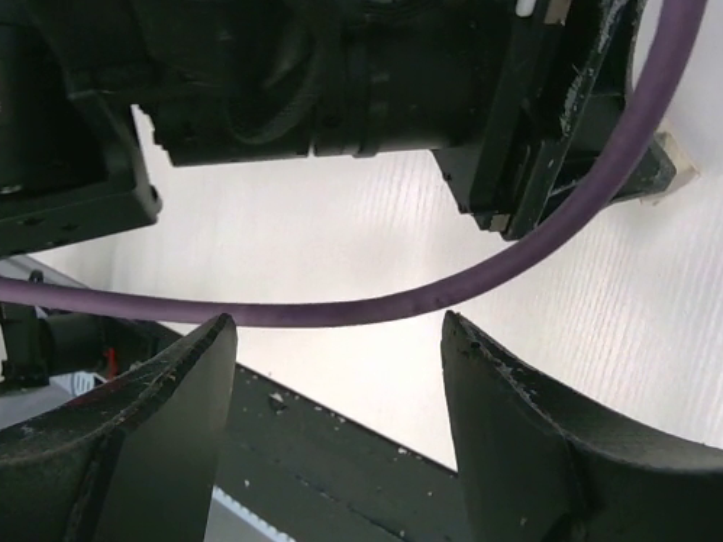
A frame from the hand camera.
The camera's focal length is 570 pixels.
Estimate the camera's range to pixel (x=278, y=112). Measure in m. 0.17
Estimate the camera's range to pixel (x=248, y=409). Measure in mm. 489
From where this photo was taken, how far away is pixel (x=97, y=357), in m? 0.59
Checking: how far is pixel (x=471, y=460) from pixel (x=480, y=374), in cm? 2
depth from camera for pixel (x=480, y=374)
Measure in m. 0.11
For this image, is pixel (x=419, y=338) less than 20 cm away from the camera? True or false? false
